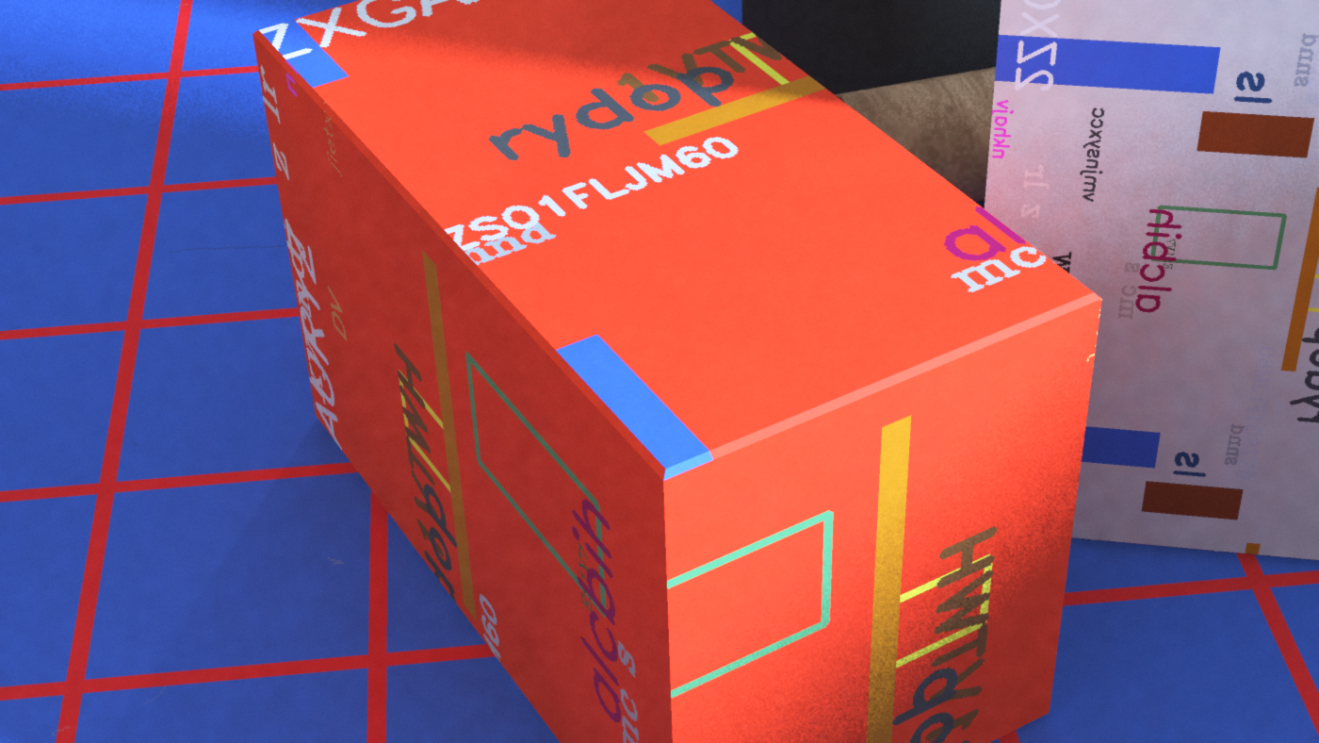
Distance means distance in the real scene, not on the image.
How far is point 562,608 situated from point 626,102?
7.2cm

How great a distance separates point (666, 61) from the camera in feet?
1.016

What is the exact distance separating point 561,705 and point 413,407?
0.163 feet

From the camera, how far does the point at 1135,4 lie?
279mm

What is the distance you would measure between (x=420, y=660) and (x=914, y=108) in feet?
0.479

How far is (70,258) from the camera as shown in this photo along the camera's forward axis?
409 millimetres

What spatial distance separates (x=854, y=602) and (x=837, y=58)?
0.194 m

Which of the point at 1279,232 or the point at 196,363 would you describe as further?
the point at 196,363

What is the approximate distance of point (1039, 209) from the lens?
30.1 centimetres

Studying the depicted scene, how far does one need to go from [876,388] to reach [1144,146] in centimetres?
6.8

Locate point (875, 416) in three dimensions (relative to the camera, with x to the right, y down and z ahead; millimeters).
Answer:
(26, 5, 252)

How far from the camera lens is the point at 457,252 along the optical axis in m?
0.274

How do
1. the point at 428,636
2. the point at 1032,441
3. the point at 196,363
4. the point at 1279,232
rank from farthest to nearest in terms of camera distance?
the point at 196,363
the point at 428,636
the point at 1279,232
the point at 1032,441

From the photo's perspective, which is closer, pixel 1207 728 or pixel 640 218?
pixel 640 218

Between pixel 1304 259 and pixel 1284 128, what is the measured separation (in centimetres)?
2.2

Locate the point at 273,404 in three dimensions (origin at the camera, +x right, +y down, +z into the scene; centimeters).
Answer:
(-6.8, 0.6, 37.2)

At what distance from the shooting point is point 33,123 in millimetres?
448

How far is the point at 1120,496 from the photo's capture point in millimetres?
331

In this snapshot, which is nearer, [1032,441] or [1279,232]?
[1032,441]

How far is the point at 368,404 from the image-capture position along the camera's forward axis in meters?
0.335

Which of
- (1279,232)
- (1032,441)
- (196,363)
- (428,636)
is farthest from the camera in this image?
(196,363)

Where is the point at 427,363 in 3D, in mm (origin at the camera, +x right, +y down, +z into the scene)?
(-33, -1, 301)

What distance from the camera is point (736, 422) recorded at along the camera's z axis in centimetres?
24.4
